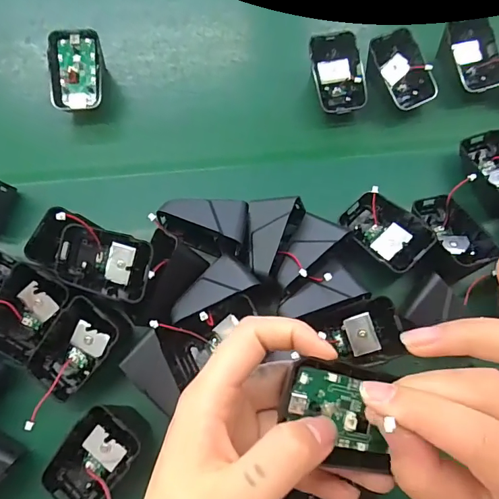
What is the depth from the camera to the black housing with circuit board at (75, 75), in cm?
37.9
